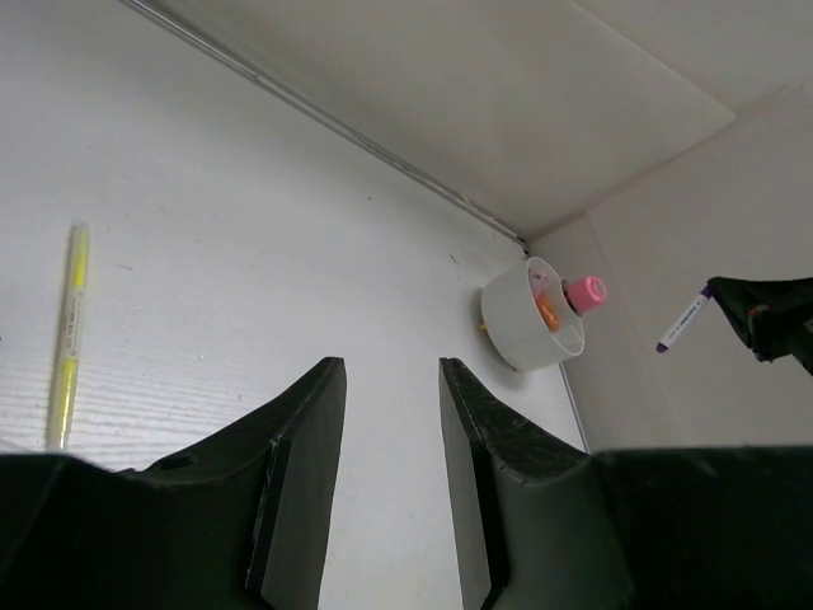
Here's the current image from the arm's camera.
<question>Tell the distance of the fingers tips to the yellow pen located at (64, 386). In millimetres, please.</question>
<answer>240 mm</answer>
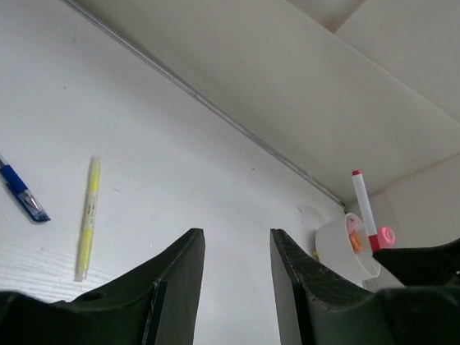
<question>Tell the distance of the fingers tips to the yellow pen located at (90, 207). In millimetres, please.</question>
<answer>269 mm</answer>
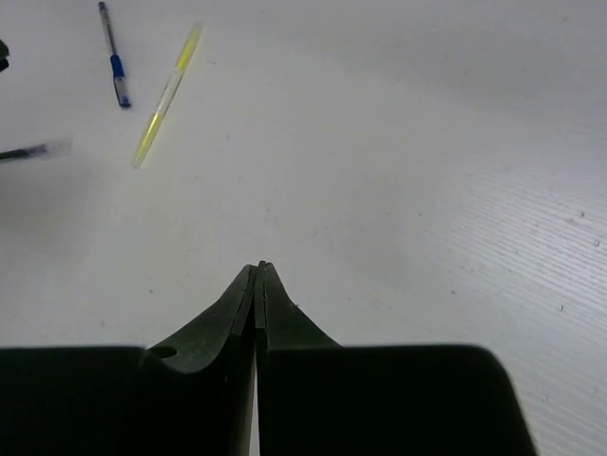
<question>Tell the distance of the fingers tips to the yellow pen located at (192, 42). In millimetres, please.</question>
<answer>325 mm</answer>
